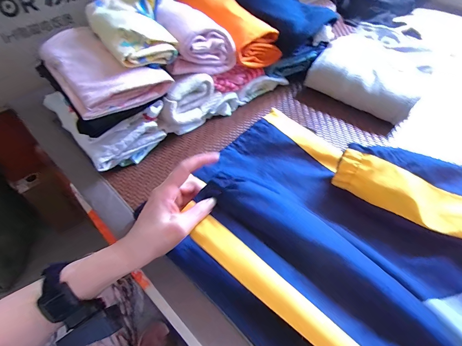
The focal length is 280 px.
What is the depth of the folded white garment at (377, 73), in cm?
61.7
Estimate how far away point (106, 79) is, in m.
0.414
